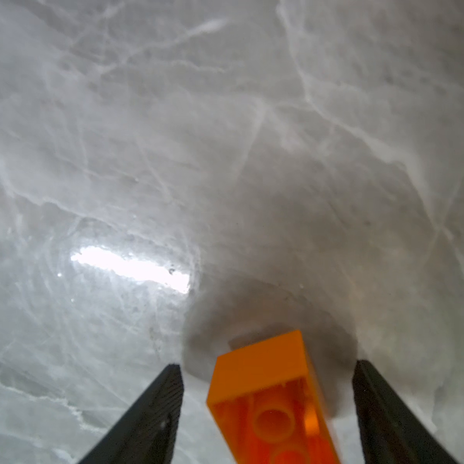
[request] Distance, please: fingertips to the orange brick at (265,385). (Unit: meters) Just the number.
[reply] 0.018
